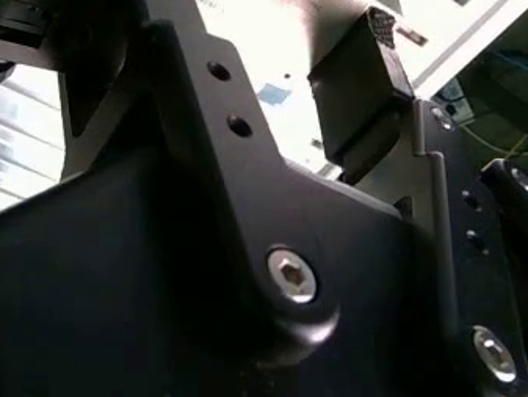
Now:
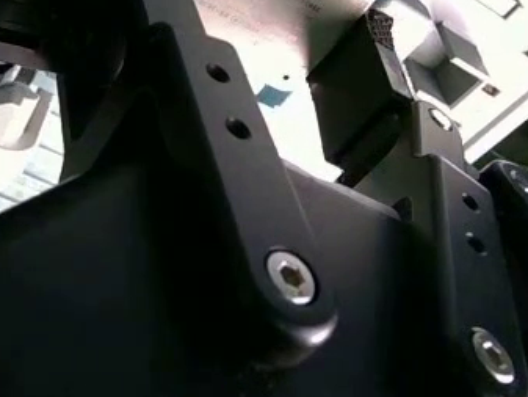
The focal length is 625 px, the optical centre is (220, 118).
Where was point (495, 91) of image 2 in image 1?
[423, 40]
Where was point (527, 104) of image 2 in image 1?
[457, 54]
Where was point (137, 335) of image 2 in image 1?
on the gripper
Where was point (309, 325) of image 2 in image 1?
on the gripper
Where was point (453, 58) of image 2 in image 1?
out of view
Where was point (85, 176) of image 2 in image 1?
on the gripper
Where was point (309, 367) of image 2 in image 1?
on the gripper
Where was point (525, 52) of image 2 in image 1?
out of view
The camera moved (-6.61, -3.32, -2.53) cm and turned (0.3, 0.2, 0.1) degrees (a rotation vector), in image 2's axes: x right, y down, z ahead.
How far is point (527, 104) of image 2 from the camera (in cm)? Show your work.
Match in image 1: (457, 54)
Lens distortion: small
With the camera's turn undone = (457, 54) rotated by (-0.3, -0.2, -0.1) degrees = (454, 57)
Shift in x = 454 - 527 = -73 px
Pixels from centre = 454 - 220 = 234 px
Depth = (focal length · move right - pixels from centre · move ahead) / shift = (625 · (-6.61) - 234 · (-2.53)) / (-73) = (-4131.25 - (-592.02)) / (-73) = -3539.23 / (-73) = 48.5 cm
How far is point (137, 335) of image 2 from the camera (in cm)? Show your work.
Match in image 1: it moves with the camera, so can't triangulate
Estimated depth ≈ 6.5 cm
